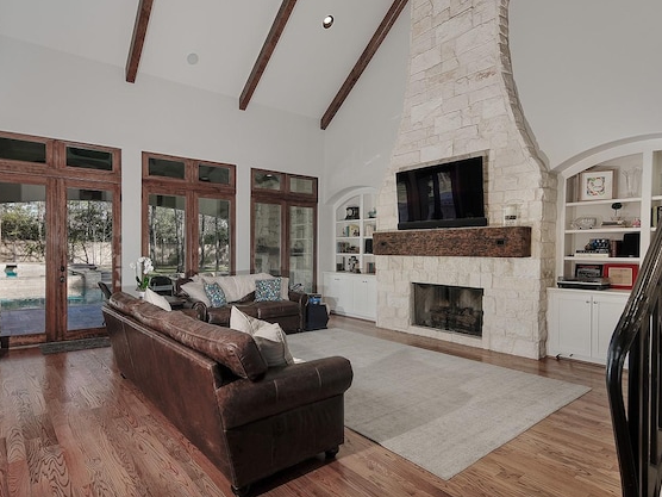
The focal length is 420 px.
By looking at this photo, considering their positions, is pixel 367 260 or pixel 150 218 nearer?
pixel 150 218

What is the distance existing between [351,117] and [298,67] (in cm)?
140

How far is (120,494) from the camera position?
2317 mm

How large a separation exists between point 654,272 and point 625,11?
4.57 metres

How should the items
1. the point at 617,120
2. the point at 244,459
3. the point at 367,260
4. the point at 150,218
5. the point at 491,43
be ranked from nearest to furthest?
the point at 244,459
the point at 617,120
the point at 491,43
the point at 150,218
the point at 367,260

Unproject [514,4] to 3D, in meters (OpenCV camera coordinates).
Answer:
(2.37, -3.14, 5.46)

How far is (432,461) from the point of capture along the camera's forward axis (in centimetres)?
266

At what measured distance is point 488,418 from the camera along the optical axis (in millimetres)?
3319

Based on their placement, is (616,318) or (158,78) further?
(158,78)

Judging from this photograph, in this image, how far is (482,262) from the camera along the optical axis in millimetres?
5626

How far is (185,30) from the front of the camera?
6190mm

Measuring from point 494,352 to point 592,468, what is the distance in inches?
115

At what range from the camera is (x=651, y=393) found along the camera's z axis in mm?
1408

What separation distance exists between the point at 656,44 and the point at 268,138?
5.78m

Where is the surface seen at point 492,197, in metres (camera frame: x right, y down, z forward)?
(2.12, -0.67, 5.55)

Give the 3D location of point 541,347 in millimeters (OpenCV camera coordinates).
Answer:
(2556, 1203, 5131)

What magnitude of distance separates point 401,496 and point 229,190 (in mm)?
6092

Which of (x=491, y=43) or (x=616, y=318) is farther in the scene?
(x=491, y=43)

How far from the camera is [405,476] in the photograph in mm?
2516

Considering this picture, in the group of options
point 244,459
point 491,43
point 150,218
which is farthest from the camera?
point 150,218

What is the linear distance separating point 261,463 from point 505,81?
5152mm

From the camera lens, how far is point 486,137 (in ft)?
18.2

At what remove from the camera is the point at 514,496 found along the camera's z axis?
7.56 ft
